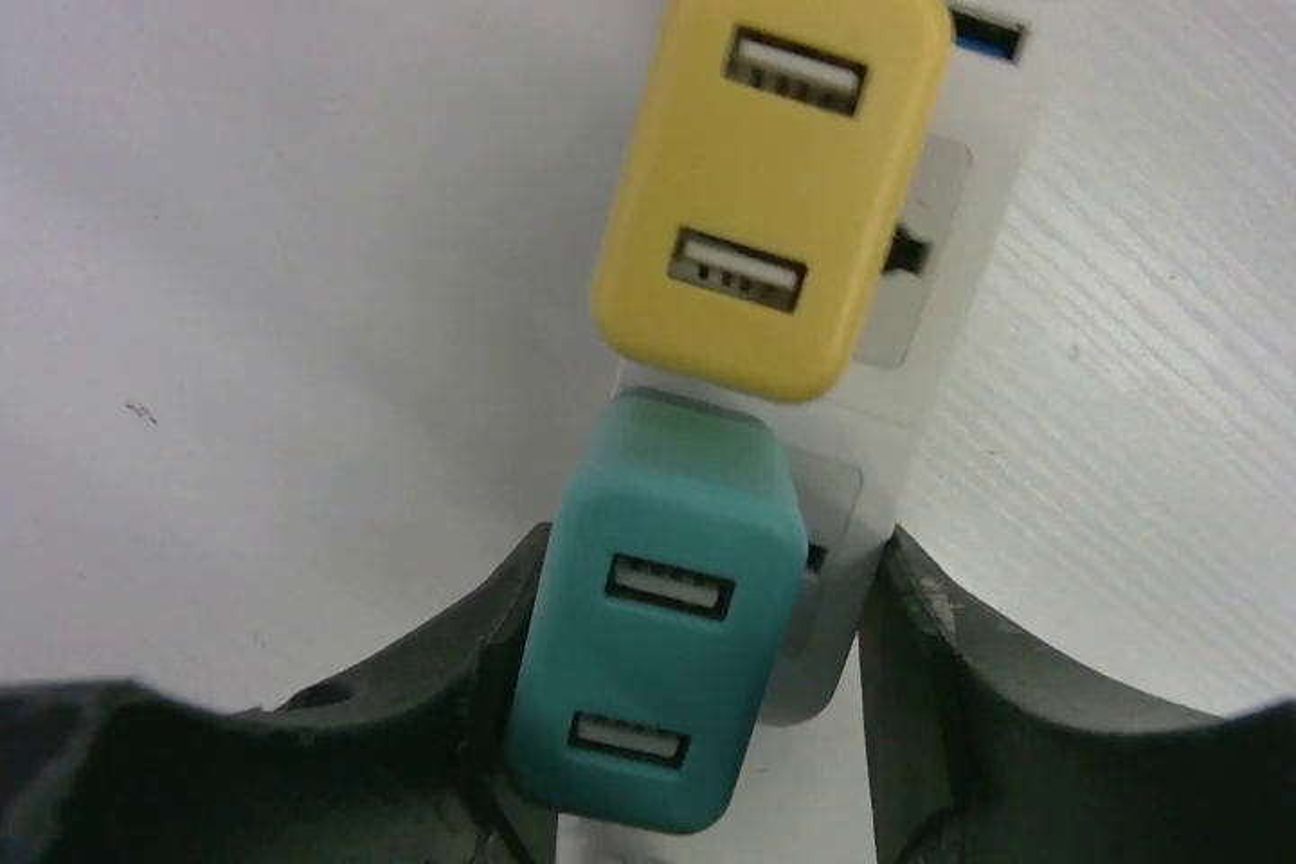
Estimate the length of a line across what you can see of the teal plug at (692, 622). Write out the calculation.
True size ≈ 2.6 cm
Edges: (540, 582), (780, 646)
Apparent size = √((780 − 540)² + (646 − 582)²) = 248 px
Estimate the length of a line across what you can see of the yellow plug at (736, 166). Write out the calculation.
True size ≈ 2.7 cm
Edges: (634, 137), (897, 212)
Apparent size = √((897 − 634)² + (212 − 137)²) = 273 px
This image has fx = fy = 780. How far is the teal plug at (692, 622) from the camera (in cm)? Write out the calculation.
Depth = focal length × true size / apparent size = 780 × 2.6 / 248 = 8.2 cm
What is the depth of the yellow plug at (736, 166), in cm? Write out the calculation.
Depth = focal length × true size / apparent size = 780 × 2.7 / 273 = 7.7 cm
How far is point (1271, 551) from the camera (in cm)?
15.4
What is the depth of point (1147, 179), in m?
0.139
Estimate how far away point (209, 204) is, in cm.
14.4
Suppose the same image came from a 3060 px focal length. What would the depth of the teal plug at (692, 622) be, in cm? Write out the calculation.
Depth = focal length × true size / apparent size = 3060 × 2.6 / 248 = 32.1 cm
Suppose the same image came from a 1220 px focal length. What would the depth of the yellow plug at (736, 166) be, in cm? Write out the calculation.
Depth = focal length × true size / apparent size = 1220 × 2.7 / 273 = 12.1 cm
